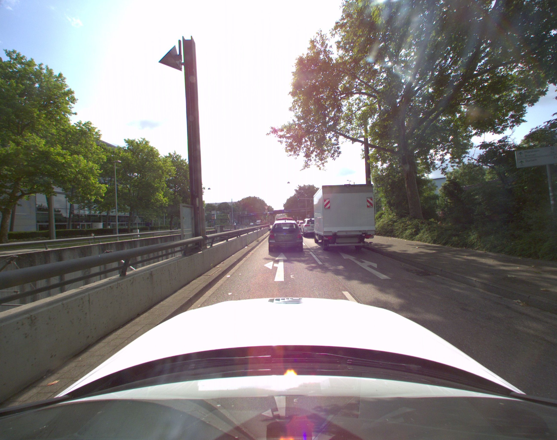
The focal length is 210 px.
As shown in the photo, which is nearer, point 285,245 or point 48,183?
point 285,245

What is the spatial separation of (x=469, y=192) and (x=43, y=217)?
69.1m

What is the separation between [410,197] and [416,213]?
1146 mm

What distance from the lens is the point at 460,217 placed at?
32.0 ft

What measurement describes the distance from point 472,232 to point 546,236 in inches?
110

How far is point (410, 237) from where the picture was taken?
39.9 feet

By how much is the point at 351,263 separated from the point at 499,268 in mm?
3738

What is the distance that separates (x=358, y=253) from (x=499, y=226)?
16.9 feet

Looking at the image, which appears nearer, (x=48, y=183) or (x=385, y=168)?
(x=385, y=168)

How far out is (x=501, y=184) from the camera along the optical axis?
8.45m

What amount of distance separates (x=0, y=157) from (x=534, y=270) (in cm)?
2913

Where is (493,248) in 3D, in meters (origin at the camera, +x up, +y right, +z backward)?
(-1.06, 7.57, -7.46)

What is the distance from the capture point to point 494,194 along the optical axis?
330 inches

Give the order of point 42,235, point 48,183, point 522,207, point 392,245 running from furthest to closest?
point 42,235
point 48,183
point 392,245
point 522,207

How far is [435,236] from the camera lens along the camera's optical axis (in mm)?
10344

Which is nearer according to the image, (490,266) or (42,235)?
(490,266)

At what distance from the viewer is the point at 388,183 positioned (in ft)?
54.0

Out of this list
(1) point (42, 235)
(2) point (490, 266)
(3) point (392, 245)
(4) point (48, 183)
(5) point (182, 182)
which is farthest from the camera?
(5) point (182, 182)

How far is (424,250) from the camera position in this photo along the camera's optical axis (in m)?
8.54

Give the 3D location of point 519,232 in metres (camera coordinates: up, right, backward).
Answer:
(-0.48, 8.01, -7.05)

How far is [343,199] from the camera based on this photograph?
9788 millimetres

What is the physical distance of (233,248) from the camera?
362 inches

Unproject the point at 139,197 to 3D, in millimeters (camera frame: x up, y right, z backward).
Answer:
(3760, -25497, -37255)
